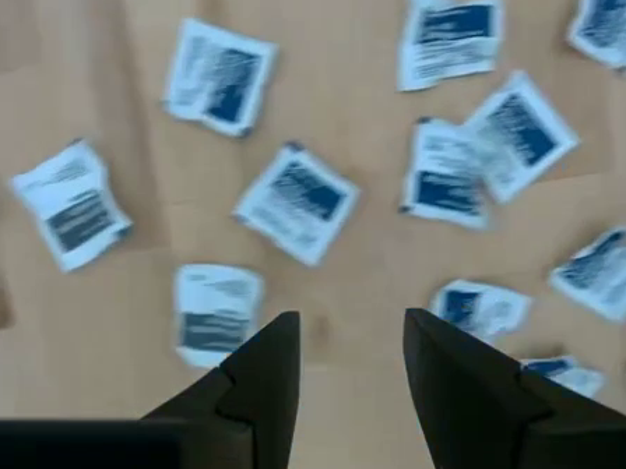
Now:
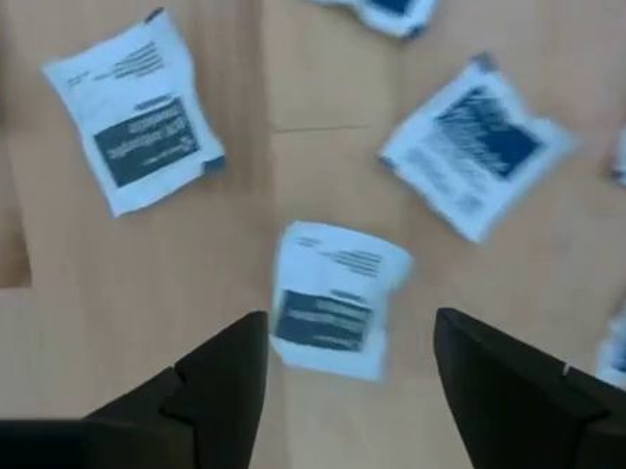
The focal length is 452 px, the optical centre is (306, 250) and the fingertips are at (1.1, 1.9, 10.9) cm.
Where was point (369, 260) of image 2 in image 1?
[240, 285]
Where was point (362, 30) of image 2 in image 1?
[213, 134]
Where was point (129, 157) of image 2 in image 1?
[70, 232]
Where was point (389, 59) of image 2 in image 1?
[233, 150]
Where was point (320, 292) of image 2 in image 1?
[210, 312]
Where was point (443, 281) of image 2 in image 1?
[295, 295]
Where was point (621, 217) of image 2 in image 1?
[415, 237]
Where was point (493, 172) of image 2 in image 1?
[317, 215]
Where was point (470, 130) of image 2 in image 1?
[296, 190]
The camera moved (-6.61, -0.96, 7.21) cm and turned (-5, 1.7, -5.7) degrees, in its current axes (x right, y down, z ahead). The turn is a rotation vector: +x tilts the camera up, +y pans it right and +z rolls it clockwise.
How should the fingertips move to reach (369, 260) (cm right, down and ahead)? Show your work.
In image 1: (240, 285)
Lens distortion: small
Corrected for the turn = (240, 285) rotated by (5, -1.7, 5.7) degrees = (225, 238)
Shift in x = 225 - 369 = -144 px
Pixels from centre = 225 - 306 = -81 px
Depth = (focal length × move right - pixels from centre × move ahead) / shift = (452 × (-6.61) - (-81) × 7.21) / (-144) = (-2987.72 - (-584.01)) / (-144) = -2403.71 / (-144) = 16.7 cm
Right of the camera = (x - centre x) × depth / focal length = (369 - 306) × 16.7 / 452 = 2.3 cm
Down from the camera = (y - centre y) × depth / focal length = (260 - 250) × 16.7 / 452 = 0.4 cm
Offset = (right, down, depth) - fingertips = (2.3, 0.4, 16.7) - (1.1, 1.9, 10.9) = (1.2, -1.5, 5.8) cm
Between the fingers? no
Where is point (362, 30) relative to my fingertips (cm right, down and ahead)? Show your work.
In image 1: (213, 134)
Lens distortion: small
Corrected for the turn = (213, 134) rotated by (5, -1.7, 5.7) degrees = (211, 80)
Shift in x = 211 - 362 = -151 px
Pixels from centre = 211 - 306 = -95 px
Depth = (focal length × move right - pixels from centre × move ahead) / shift = (452 × (-6.61) - (-95) × 7.21) / (-151) = (-2987.72 - (-684.95)) / (-151) = -2302.77 / (-151) = 15.3 cm
Right of the camera = (x - centre x) × depth / focal length = (362 - 306) × 15.3 / 452 = 1.9 cm
Down from the camera = (y - centre y) × depth / focal length = (30 - 250) × 15.3 / 452 = -7.4 cm
Offset = (right, down, depth) - fingertips = (1.9, -7.4, 15.3) - (1.1, 1.9, 10.9) = (0.8, -9.3, 4.4) cm
Between the fingers? no
